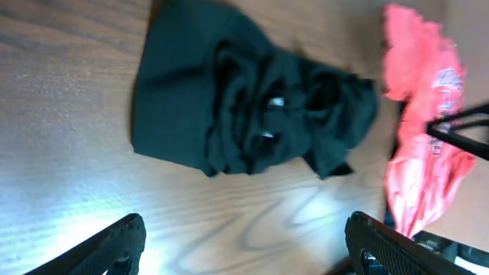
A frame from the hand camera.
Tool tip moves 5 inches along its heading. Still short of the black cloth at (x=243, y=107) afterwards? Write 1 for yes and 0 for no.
1
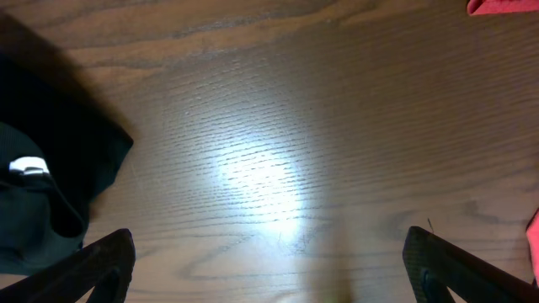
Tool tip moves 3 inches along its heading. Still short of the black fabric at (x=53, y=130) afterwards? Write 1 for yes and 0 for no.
1
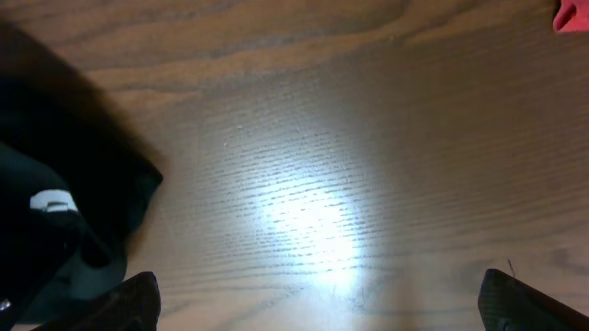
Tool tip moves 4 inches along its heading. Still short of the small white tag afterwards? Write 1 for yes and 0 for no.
1
